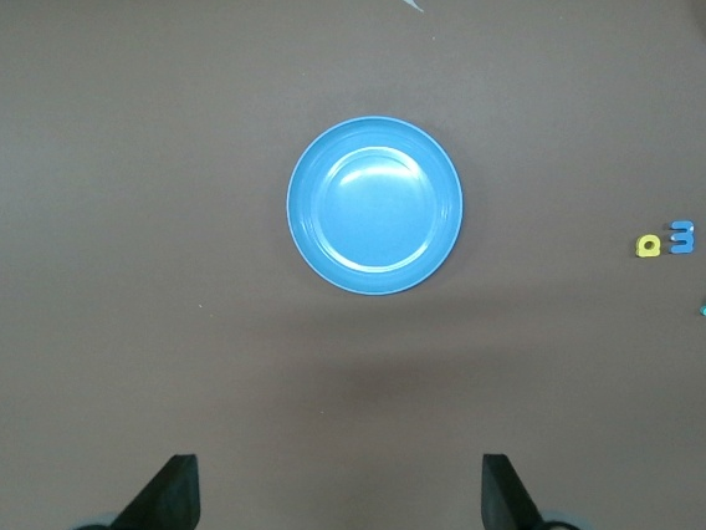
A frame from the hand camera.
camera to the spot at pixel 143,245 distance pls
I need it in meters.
0.60m
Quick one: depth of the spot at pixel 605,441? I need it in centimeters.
57cm
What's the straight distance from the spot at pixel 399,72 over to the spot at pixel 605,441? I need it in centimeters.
50cm
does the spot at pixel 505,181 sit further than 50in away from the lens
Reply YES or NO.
NO
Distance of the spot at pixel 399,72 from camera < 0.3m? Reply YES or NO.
NO
